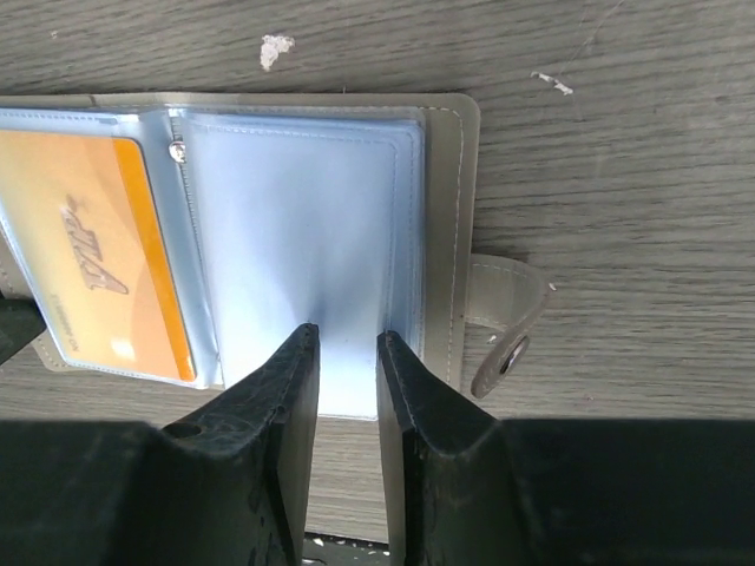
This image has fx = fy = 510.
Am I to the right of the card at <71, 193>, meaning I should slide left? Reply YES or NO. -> YES.
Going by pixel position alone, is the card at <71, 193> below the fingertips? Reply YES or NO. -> NO.
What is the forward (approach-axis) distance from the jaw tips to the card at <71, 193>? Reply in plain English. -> The card at <71, 193> lies ahead of the gripper tips, along the gripper axis, by 3.2 cm.
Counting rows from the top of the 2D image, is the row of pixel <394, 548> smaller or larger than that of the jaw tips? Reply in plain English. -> The row number is larger for pixel <394, 548>.
